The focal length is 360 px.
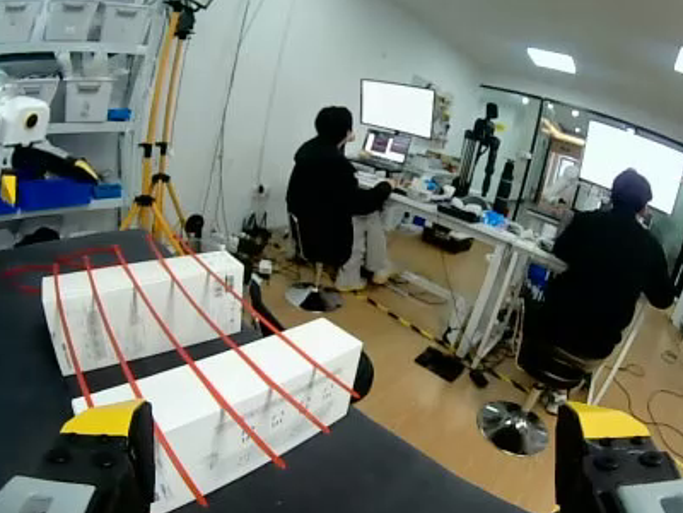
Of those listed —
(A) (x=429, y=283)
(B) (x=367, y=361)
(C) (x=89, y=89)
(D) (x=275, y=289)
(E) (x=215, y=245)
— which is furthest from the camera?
(A) (x=429, y=283)

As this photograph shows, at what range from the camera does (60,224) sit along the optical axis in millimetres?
1802

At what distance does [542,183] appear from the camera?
5.007 m

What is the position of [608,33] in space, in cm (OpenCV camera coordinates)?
(238.6, -201.4, 209.5)

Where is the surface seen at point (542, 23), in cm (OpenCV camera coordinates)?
(194.4, -229.2, 257.7)

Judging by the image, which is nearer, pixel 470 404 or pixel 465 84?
pixel 470 404

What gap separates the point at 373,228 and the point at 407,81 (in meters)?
2.627

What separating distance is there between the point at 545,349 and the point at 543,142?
15.991ft

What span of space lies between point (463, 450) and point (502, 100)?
5557 millimetres

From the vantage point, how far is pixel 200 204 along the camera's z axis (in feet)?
8.693

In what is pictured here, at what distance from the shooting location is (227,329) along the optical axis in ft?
1.649

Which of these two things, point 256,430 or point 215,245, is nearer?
point 256,430

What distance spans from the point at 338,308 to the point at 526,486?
150.8cm

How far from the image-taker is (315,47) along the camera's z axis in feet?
9.323

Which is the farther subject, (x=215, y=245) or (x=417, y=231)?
(x=417, y=231)

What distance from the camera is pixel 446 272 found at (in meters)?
3.197

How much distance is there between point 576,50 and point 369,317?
11.792 ft

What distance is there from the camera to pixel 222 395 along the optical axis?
10.19 inches

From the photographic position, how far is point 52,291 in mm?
314

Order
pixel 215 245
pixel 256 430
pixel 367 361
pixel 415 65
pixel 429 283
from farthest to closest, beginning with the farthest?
pixel 415 65 > pixel 429 283 > pixel 215 245 > pixel 367 361 > pixel 256 430

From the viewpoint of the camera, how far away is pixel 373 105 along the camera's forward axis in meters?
2.462

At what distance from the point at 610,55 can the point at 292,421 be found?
421.5 cm

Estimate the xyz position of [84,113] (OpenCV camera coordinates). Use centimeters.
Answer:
(-127.7, -69.4, 134.2)
